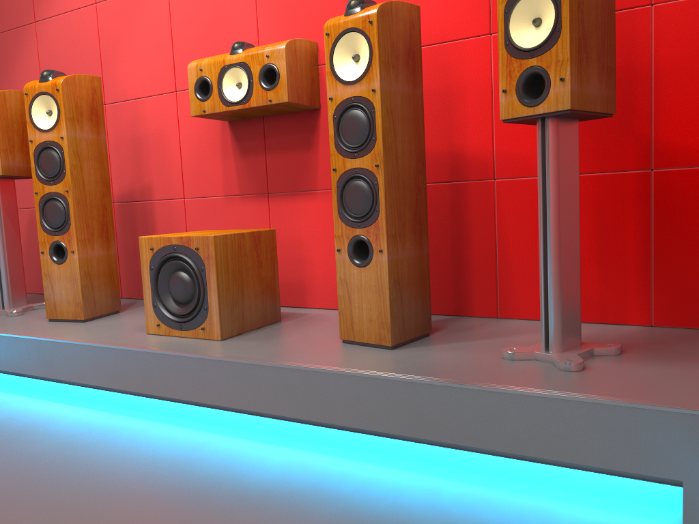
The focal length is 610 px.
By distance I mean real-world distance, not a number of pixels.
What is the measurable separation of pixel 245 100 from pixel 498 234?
1.10 m

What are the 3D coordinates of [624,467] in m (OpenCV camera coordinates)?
(0.58, 0.43, 1.28)

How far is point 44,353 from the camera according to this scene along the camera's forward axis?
225 cm

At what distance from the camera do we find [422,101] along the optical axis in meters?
1.90

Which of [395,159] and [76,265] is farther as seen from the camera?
[76,265]

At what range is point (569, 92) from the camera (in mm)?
1449

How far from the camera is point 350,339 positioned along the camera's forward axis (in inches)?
75.1

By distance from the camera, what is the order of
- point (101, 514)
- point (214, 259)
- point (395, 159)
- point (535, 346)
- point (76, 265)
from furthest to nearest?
point (76, 265)
point (214, 259)
point (395, 159)
point (535, 346)
point (101, 514)

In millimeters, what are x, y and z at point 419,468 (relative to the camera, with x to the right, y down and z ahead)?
(182, 537, 1574)

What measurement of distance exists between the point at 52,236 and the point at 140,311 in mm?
494

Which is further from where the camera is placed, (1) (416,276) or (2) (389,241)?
(1) (416,276)

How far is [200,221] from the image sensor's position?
2.85 m

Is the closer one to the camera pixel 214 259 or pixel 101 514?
pixel 101 514

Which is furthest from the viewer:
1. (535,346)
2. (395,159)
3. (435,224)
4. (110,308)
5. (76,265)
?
(110,308)

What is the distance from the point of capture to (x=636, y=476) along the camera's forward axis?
146 cm

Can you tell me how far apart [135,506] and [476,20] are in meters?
1.84

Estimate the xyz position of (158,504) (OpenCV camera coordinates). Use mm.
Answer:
(-457, 581, 1449)

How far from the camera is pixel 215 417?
203 centimetres

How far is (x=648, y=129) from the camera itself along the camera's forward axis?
6.20 feet

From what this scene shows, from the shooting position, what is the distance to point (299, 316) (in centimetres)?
242

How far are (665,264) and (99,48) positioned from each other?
276cm

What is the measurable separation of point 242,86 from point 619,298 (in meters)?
1.59

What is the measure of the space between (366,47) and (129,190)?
1.77 meters
